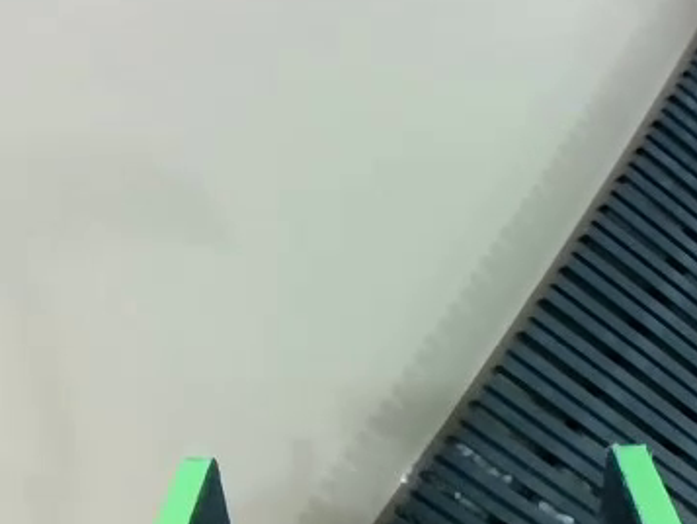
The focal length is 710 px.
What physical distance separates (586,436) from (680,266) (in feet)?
0.265

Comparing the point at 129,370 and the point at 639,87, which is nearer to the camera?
the point at 129,370

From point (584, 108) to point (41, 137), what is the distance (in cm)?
23.8

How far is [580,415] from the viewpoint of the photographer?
0.255 metres

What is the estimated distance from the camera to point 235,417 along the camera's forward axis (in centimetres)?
26.7

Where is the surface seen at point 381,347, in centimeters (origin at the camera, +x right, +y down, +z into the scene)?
(1.3, 3.3, 27.5)

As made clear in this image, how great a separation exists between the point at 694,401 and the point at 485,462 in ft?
0.296

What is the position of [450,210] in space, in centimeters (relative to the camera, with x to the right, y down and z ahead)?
(4.1, -2.1, 28.6)

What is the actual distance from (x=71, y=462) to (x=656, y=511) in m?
0.229

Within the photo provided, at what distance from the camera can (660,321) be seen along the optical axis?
0.264 meters

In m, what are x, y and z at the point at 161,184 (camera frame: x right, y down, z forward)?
(-0.077, -0.031, 0.281)

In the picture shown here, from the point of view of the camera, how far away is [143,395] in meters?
0.267

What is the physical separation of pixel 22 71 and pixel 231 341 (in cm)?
15.4

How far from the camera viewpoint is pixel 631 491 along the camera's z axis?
0.112 meters

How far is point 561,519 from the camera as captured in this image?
0.250 meters

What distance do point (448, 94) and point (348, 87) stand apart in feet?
0.140

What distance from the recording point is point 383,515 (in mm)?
255

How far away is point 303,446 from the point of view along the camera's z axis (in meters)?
0.267

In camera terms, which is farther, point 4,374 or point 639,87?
point 639,87

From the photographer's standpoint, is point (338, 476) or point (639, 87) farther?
point (639, 87)

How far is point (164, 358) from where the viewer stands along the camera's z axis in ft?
0.885
